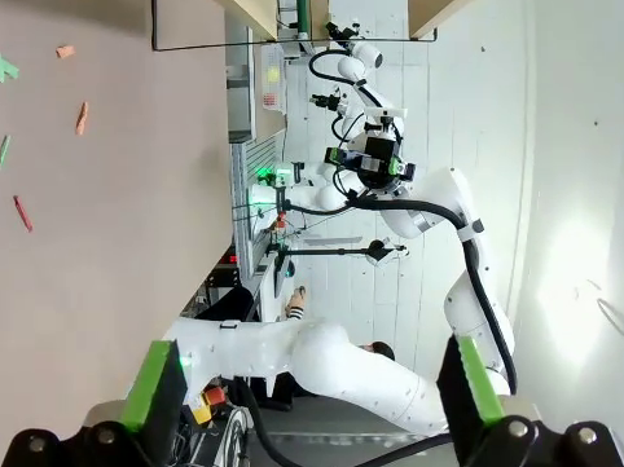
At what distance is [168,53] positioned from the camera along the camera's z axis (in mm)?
639

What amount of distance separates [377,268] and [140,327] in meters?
3.889

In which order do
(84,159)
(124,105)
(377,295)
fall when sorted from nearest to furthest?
(84,159) < (124,105) < (377,295)

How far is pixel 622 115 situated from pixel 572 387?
1.999 meters

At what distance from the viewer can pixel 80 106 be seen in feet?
1.339

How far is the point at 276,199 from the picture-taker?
233.3 centimetres

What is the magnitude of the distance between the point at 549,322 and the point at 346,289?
190.5 cm

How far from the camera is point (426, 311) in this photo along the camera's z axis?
440.5 cm

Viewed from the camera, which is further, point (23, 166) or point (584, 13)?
point (584, 13)

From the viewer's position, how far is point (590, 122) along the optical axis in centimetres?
284.3

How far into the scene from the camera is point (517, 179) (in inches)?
154.71

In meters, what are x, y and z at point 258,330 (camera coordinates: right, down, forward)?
(-0.110, 0.200, 0.941)

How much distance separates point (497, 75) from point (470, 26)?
490 mm

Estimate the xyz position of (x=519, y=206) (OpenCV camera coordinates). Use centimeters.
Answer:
(190.4, -24.6, 399.4)

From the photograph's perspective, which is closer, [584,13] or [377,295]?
[584,13]

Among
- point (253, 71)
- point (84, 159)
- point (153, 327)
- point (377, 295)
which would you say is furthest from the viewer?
point (377, 295)

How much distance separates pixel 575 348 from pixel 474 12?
2.886 m

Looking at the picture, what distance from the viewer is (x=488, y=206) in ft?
13.232

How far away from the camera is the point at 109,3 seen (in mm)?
446

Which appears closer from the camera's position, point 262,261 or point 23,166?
point 23,166

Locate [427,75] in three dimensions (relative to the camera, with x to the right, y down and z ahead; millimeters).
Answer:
(1012, -1365, 3816)

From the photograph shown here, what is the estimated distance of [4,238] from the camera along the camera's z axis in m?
0.298

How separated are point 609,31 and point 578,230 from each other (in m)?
1.457
